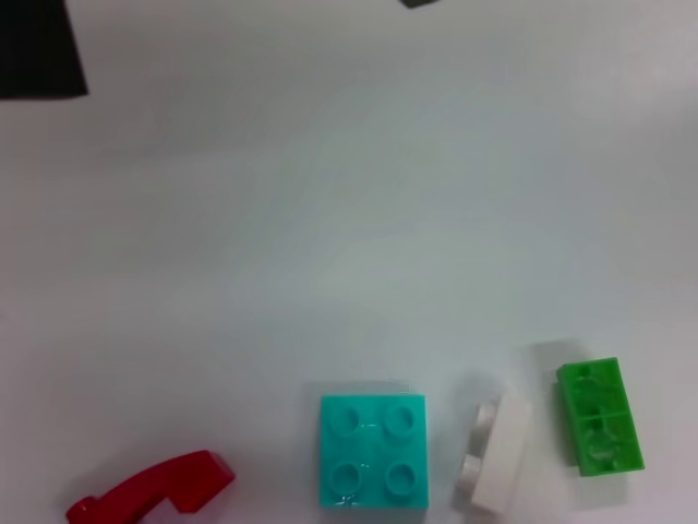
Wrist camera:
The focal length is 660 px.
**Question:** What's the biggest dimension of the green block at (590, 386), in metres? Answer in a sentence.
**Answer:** The actual length of the green block at (590, 386) is close to 0.032 metres.

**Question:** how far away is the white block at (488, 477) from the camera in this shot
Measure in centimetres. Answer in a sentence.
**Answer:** Looking through the camera, the white block at (488, 477) is about 18.9 centimetres away.

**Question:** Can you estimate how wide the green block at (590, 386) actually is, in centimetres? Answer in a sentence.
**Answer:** Measured across, the green block at (590, 386) comes to 1.8 centimetres.

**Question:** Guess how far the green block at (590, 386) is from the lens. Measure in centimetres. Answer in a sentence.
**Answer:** The distance from the camera to the green block at (590, 386) is 19.9 centimetres.

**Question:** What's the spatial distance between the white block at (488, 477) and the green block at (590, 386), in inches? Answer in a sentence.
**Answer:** The white block at (488, 477) and the green block at (590, 386) sit about 1.6 inches from each other.

